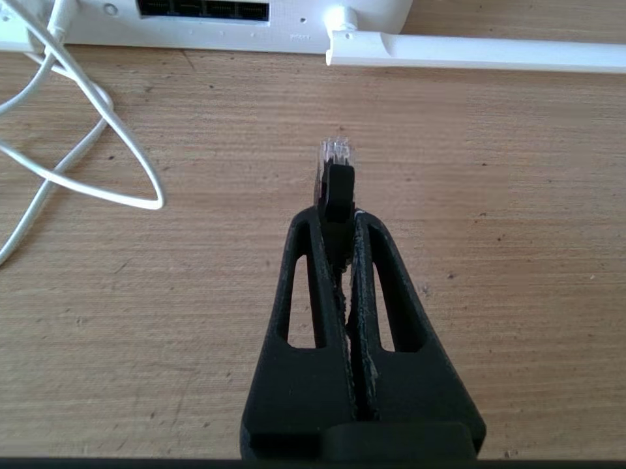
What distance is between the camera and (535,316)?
0.157 metres

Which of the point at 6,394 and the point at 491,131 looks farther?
the point at 491,131

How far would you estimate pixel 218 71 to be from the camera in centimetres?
19.6

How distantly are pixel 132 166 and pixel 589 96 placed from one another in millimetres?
218

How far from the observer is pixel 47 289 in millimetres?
142

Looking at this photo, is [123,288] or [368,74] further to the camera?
[368,74]

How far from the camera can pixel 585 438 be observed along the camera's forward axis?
13.9 centimetres

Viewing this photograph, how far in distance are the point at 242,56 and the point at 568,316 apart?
0.583 feet

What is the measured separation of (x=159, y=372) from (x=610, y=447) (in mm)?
148

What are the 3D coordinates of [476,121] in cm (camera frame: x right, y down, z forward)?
(7.5, -5.2, 19.8)

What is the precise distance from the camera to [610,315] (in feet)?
0.527

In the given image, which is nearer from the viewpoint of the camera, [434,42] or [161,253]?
[161,253]

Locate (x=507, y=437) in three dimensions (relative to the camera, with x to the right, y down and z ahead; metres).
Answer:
(0.062, 0.065, 0.136)

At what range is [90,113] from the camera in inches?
7.03

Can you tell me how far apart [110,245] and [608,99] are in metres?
0.239

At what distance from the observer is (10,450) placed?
119mm

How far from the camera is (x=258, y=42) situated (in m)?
0.198
